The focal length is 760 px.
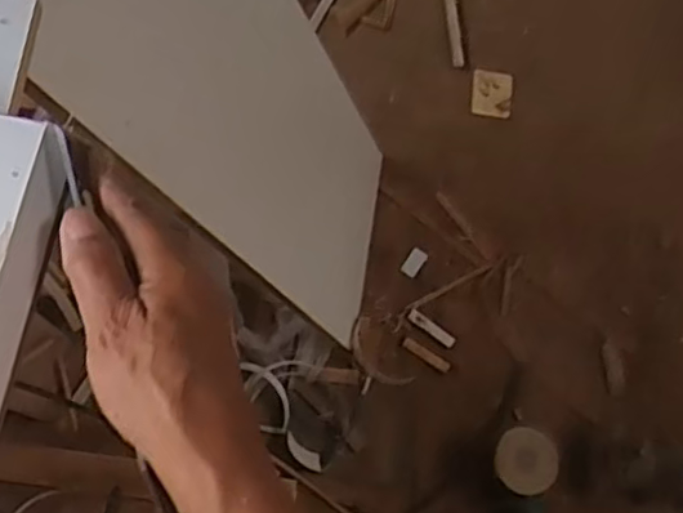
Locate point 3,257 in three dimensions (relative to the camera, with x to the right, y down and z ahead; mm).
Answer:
(-145, 0, 325)

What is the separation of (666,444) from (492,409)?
0.27m

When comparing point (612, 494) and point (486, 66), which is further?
point (486, 66)

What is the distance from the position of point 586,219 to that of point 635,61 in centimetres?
27.7

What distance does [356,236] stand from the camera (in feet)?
3.91

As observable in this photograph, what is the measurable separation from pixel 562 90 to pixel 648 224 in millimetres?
258

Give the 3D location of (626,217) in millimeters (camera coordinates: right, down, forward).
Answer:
(462, -64, 1241)

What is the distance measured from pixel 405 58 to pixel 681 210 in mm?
513

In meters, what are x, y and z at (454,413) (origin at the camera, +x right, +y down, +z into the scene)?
(0.168, 0.234, 1.145)

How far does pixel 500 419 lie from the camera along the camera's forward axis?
3.756 ft

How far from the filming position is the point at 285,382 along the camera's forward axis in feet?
3.68

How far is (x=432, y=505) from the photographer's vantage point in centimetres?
110.7

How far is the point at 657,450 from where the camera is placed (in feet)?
3.82

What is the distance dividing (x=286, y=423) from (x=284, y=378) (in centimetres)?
6.8

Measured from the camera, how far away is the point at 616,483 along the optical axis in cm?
111.1

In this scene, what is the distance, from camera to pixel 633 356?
4.001 feet

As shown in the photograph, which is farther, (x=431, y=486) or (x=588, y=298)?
(x=588, y=298)

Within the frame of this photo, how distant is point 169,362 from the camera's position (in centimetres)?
29.6

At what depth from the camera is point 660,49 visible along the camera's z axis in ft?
4.15

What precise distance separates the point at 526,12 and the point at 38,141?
3.671 feet
